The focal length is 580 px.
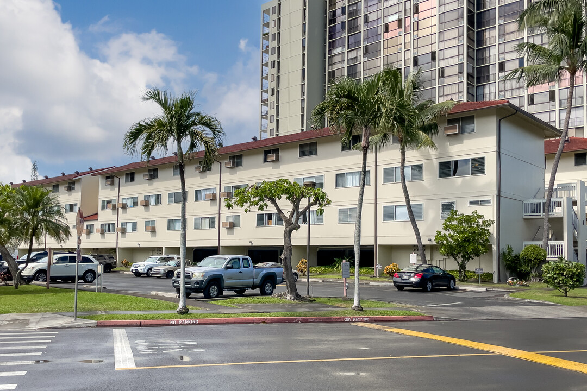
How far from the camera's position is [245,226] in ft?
168

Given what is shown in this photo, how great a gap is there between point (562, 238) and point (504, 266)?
6.59 meters

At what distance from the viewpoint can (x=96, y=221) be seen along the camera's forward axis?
67.0m

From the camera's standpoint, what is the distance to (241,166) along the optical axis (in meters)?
52.5

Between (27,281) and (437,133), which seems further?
(437,133)

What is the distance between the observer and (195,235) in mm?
55469

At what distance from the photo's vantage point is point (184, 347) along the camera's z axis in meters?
11.3

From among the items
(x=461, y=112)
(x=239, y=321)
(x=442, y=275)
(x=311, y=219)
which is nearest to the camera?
(x=239, y=321)

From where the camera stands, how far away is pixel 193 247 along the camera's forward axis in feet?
188

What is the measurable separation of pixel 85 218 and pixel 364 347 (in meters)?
60.9

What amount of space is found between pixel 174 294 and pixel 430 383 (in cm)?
1881

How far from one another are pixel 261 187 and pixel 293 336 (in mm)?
10114

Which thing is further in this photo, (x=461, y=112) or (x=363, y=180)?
(x=461, y=112)

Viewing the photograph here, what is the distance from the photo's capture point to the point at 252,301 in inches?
862

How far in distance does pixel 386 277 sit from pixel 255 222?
48.2 feet

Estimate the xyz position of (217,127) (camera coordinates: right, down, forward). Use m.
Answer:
(-2.39, -2.13, 18.05)

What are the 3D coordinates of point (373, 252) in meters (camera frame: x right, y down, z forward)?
(6.08, 4.35, 43.81)

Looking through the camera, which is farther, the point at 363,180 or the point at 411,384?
the point at 363,180

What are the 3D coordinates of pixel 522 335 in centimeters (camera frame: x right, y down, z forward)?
(563, 345, 1419)

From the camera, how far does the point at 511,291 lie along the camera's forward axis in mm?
30172

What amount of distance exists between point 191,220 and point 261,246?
27.4 ft

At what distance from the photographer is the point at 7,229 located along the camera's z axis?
1050 inches

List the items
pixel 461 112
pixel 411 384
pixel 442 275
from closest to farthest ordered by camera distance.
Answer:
1. pixel 411 384
2. pixel 442 275
3. pixel 461 112
